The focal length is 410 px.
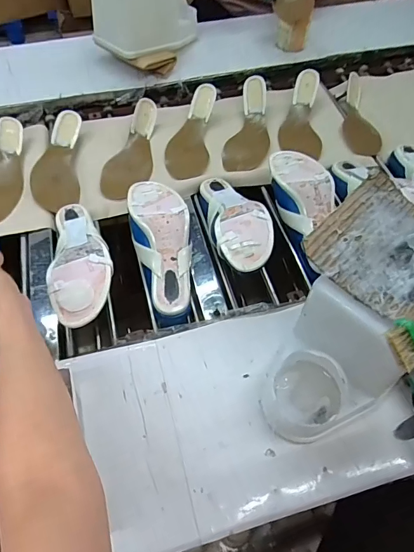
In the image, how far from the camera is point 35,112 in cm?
91.6

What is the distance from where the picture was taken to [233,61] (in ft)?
3.318

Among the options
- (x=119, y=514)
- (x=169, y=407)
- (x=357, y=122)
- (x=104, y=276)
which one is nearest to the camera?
(x=119, y=514)

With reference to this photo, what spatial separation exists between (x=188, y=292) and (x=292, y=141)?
469mm

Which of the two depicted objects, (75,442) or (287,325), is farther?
(287,325)

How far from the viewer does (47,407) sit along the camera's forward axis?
37.6cm

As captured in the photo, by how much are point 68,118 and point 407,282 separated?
2.493ft

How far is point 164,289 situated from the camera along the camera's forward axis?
0.629 meters

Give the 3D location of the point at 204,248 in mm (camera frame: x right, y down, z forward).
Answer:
(-4, -49, 728)

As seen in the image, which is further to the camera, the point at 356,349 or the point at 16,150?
the point at 16,150

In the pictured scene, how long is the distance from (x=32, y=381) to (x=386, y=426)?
42.1 centimetres

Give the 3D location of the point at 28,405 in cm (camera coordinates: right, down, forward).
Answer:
(-16.2, 11.7, 36.9)

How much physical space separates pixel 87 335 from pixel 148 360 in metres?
0.359

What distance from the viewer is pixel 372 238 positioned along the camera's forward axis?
0.470 metres

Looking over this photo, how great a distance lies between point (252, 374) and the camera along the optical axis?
55.4 cm

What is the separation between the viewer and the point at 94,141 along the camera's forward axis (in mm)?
860

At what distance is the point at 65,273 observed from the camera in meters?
0.600

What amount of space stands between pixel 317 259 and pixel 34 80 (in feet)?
2.820

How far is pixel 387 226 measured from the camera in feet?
1.583

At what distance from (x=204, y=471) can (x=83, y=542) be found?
9.40 inches

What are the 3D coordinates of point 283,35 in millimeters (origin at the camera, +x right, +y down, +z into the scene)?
(190, -600, 1011)

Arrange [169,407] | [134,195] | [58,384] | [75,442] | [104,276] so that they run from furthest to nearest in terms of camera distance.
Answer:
1. [134,195]
2. [104,276]
3. [169,407]
4. [58,384]
5. [75,442]
